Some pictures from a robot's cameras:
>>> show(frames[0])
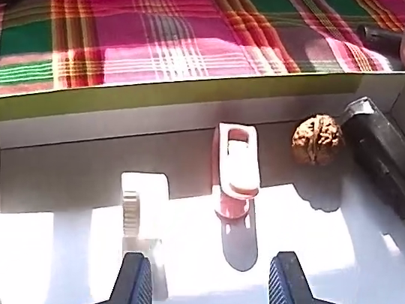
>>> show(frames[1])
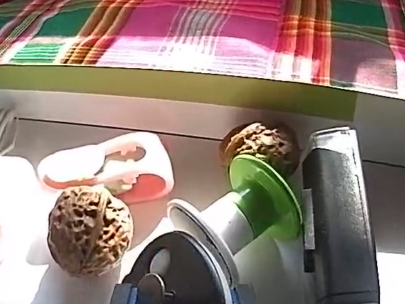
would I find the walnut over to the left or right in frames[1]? left
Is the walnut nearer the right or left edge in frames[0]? right
